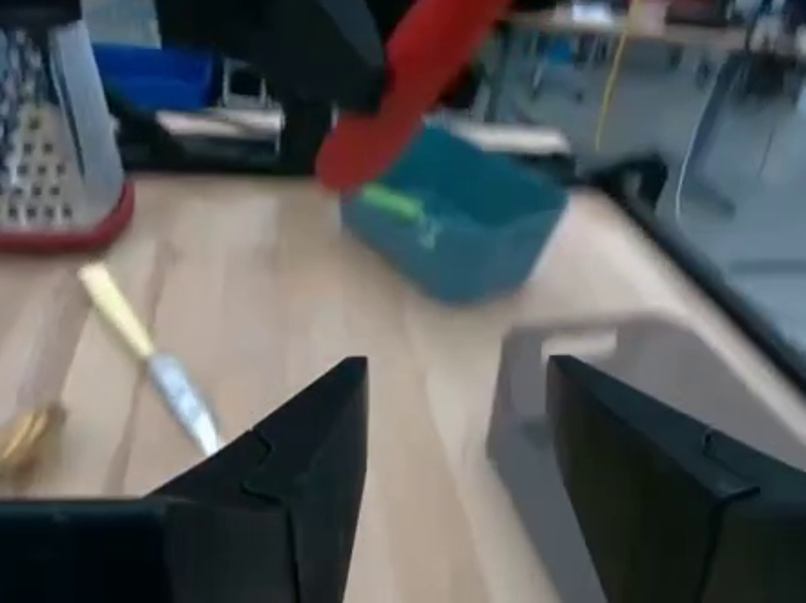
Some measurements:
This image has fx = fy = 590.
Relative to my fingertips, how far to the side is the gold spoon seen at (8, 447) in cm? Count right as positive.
-22.3
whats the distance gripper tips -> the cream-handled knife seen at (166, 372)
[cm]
32.6
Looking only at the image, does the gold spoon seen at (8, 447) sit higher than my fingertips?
no
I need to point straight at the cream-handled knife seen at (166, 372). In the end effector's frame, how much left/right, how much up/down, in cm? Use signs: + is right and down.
(-16.4, 13.8)
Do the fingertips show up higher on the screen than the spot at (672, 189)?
no
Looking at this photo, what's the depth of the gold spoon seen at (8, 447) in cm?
31.7
